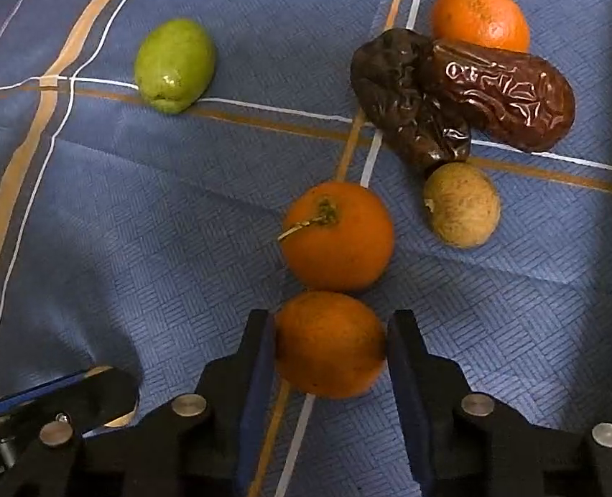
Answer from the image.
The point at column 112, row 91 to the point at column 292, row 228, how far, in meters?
0.161
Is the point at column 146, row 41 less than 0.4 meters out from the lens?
Yep.
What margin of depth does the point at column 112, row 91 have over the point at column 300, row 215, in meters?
0.090
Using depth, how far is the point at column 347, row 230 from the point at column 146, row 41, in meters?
0.136
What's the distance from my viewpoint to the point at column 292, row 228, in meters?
0.129
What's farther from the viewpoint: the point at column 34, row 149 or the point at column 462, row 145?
point at column 34, row 149
